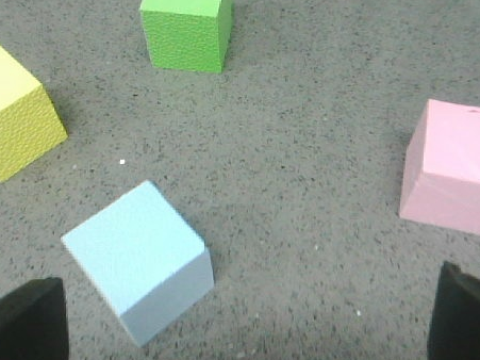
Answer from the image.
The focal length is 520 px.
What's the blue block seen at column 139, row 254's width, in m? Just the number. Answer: 0.059
